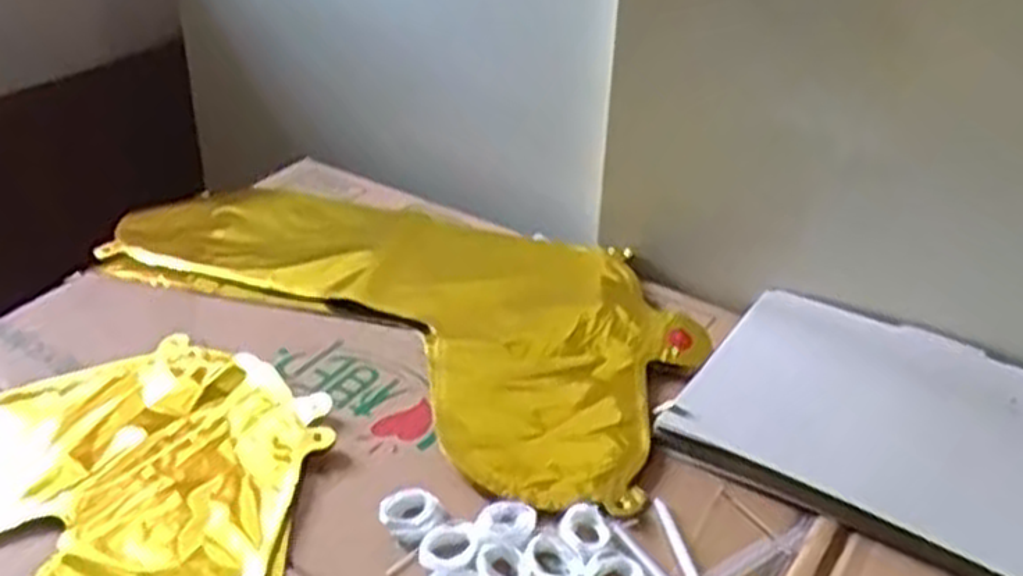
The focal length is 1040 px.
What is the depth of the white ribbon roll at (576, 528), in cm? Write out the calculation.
Endpoints: (570, 506), (597, 551)
Physical size: about 2.4 cm
Apparent size = sqrt((597 - 570)^2 + (551 - 506)^2) = 52 px
Distance from the camera = focal length * physical size / apparent size = 1040 * 2.4 / 52 = 48.0 cm
